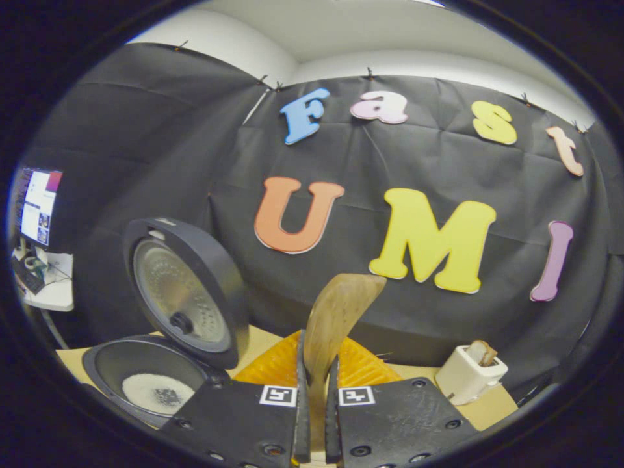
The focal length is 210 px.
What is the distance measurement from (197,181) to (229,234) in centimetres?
31.4

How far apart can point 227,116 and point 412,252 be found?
106.1 cm

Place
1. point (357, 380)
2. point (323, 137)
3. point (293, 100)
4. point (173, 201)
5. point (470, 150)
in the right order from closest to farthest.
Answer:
point (357, 380), point (470, 150), point (173, 201), point (323, 137), point (293, 100)

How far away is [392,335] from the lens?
562 millimetres

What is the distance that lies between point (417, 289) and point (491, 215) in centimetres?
36.4

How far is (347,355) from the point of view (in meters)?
0.094

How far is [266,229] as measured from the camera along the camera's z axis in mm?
814

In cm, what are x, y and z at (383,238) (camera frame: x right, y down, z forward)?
(22.2, 1.4, 64.4)

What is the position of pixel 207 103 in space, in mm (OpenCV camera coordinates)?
(-455, -671, 698)

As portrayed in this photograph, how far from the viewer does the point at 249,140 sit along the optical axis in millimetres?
971

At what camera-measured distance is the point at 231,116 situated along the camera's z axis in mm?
881

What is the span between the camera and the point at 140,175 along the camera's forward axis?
25.05 inches

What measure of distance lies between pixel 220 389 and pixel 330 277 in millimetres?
639

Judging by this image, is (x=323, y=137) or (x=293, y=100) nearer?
(x=323, y=137)

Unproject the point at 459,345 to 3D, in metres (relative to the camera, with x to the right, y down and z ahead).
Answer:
(0.470, 0.383, 0.467)

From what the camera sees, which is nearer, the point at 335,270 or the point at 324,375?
the point at 324,375

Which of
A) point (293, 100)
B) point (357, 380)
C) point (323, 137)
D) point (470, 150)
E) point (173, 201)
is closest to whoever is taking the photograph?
point (357, 380)

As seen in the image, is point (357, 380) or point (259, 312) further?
point (259, 312)

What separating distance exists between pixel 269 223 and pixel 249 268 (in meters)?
0.210

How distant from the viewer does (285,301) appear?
72.6cm

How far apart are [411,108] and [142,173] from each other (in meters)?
1.148

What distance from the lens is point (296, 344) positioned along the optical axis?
107 millimetres

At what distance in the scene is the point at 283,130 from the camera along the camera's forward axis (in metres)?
0.941
